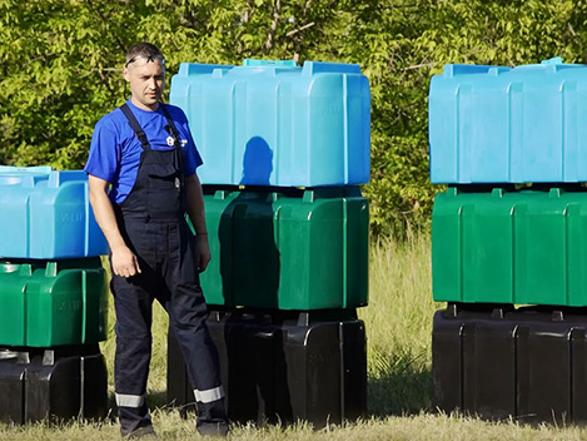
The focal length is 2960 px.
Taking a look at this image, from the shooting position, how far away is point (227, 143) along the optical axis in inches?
584

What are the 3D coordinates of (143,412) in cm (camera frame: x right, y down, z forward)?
(-70, 89, 1376)

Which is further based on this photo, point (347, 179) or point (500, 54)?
point (500, 54)

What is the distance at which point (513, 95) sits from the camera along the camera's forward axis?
569 inches

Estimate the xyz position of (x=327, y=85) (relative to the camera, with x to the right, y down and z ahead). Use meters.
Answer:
(0.16, -0.65, 14.23)

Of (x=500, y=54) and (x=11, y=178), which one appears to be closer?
(x=11, y=178)

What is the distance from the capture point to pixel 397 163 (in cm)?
3384

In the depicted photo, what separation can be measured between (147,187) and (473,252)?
2.07 m

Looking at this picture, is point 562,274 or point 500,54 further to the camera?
point 500,54

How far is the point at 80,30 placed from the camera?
31.2 meters

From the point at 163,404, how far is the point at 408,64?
17.6 metres

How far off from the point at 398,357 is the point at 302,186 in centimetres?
501

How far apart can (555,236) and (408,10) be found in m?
21.3

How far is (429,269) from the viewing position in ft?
78.1

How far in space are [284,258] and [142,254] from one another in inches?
42.3

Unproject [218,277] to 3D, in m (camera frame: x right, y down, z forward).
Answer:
(-0.38, 0.29, 14.94)

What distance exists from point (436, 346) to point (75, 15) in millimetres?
17807

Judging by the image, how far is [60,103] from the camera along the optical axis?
1363 inches

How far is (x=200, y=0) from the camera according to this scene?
3154 centimetres

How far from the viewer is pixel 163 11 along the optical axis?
106ft

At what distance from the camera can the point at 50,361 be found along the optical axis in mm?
14525
